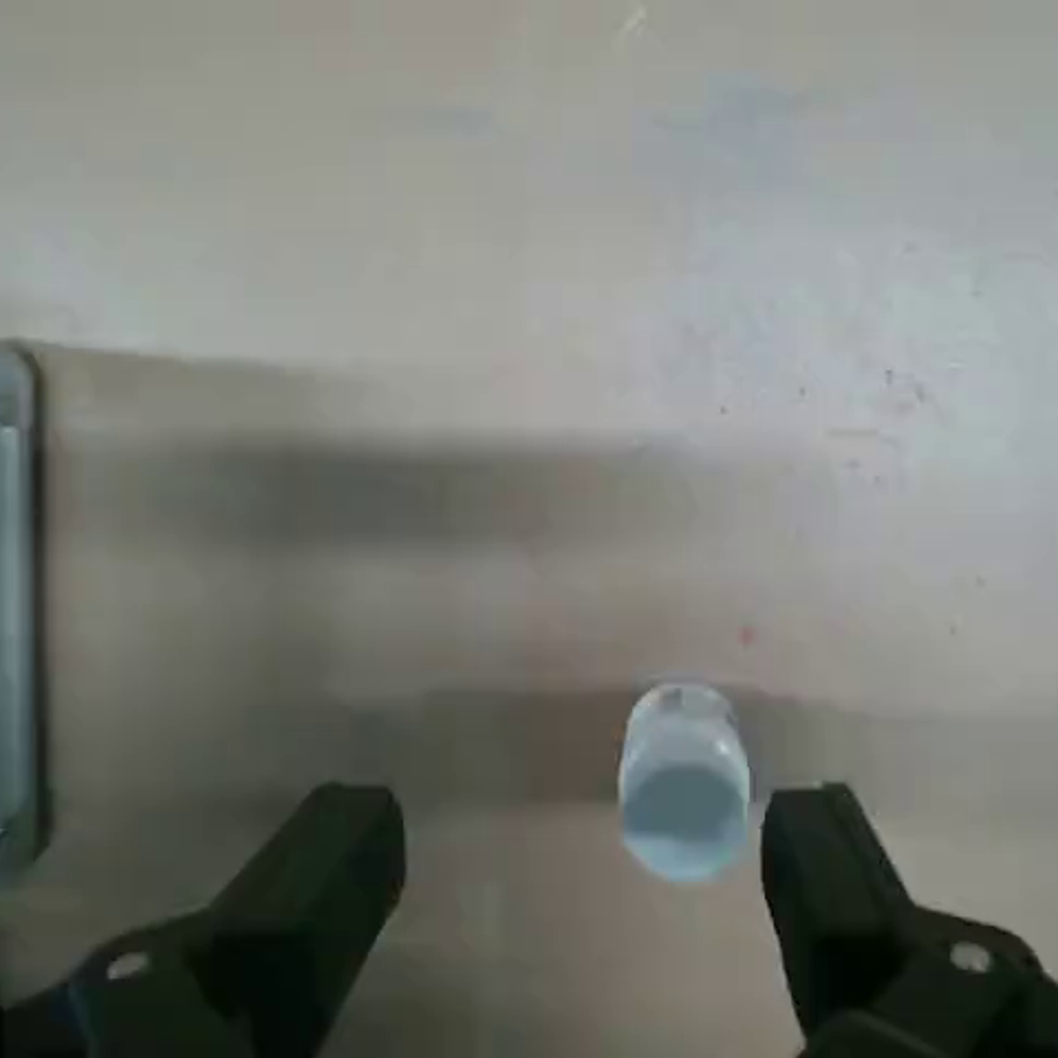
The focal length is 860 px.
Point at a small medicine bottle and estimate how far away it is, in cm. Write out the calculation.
Pixel: (684, 787)
Edges: (618, 782), (750, 782)
Apparent size = 750 - 618 = 132 px
Physical size ≈ 2.9 cm
Depth = focal length * physical size / apparent size = 860 * 2.9 / 132 = 18.9 cm
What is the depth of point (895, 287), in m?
0.228
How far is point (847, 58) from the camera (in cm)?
22.1
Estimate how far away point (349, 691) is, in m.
0.247
